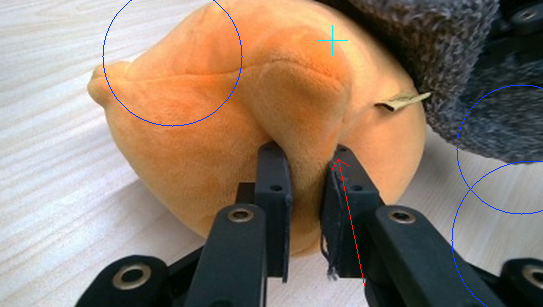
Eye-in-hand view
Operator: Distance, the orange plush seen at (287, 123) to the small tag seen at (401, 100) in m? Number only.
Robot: 0.048
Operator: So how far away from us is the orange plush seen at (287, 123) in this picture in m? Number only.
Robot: 0.091
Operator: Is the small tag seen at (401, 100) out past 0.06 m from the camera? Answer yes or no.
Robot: Yes.
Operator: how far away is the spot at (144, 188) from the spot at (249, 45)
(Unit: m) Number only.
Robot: 0.111
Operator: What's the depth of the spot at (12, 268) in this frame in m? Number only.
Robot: 0.134
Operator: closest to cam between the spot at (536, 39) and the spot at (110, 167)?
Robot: spot at (536, 39)
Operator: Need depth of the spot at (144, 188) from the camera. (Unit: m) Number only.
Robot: 0.170
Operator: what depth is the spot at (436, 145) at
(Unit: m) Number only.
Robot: 0.258
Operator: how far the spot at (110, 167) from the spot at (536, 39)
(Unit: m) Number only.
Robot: 0.205
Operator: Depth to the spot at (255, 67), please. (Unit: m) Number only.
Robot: 0.090
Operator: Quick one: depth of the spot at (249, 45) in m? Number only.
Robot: 0.093
